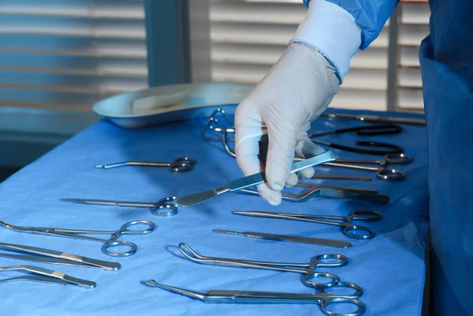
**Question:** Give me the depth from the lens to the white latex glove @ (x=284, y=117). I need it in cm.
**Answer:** 104.4

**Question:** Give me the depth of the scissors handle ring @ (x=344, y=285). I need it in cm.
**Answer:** 95.9

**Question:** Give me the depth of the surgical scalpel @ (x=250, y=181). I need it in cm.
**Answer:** 103.4

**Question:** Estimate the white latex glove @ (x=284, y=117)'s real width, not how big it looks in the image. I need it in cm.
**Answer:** 10.3

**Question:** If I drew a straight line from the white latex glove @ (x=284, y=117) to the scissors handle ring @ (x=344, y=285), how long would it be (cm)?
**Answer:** 19.7

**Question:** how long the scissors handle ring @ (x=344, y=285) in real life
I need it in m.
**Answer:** 0.039

